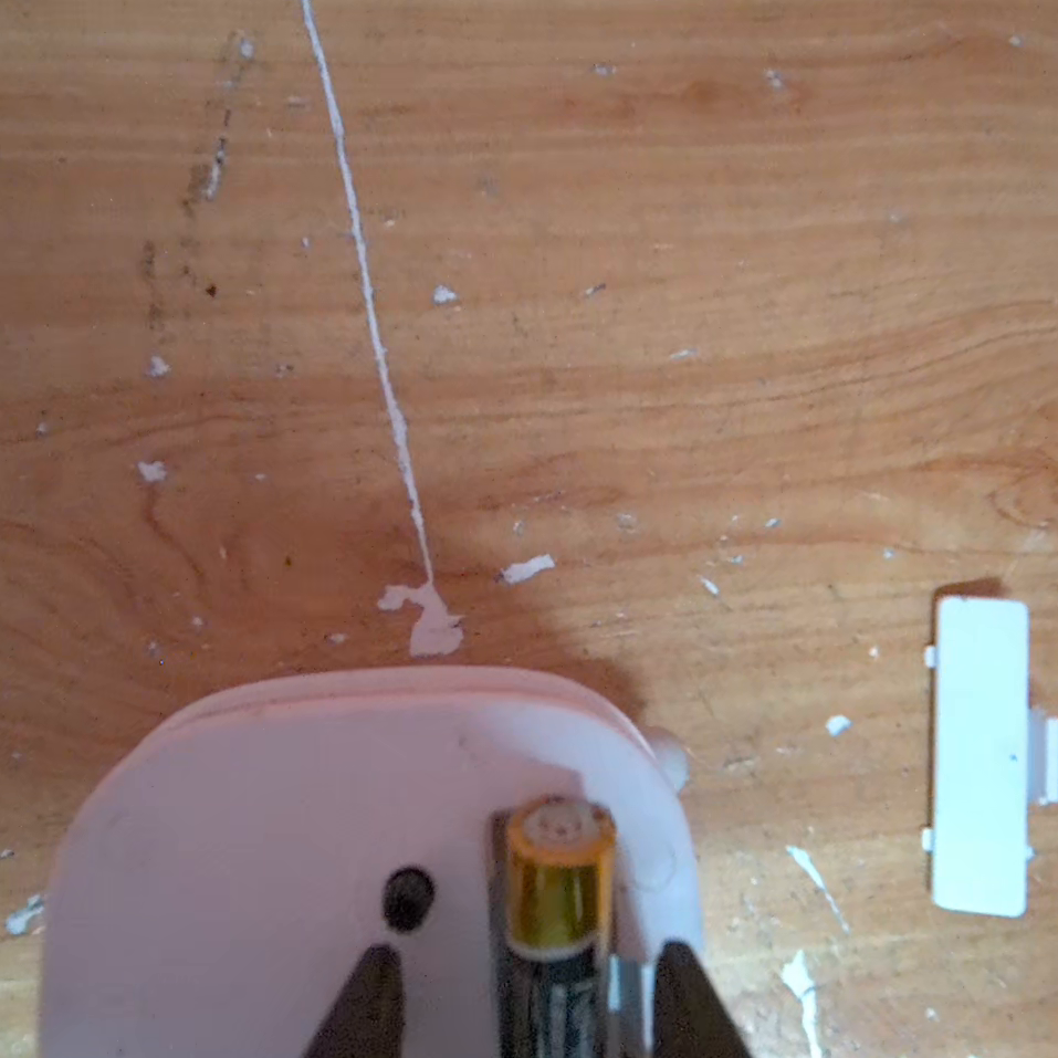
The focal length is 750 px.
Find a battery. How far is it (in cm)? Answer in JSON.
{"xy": [555, 957], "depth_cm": 8.7}
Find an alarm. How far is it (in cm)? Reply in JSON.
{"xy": [258, 900], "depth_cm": 9.5}
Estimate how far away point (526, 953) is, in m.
0.088
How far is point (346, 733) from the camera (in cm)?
9.8
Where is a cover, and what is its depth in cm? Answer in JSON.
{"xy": [980, 756], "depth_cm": 14.6}
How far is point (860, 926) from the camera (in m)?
0.145
